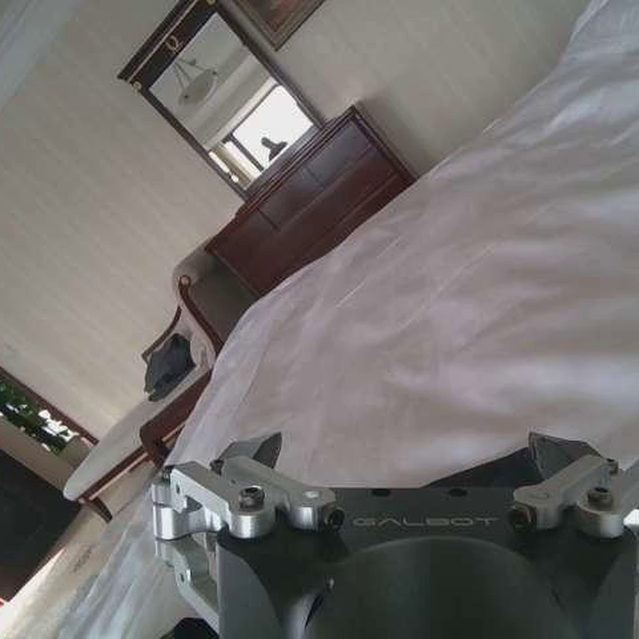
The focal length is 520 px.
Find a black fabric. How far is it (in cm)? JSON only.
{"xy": [169, 365], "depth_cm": 319.3}
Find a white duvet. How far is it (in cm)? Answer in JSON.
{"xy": [595, 276], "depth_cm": 43.2}
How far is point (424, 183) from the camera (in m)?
1.307
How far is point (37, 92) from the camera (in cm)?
307.2
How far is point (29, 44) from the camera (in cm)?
294.0
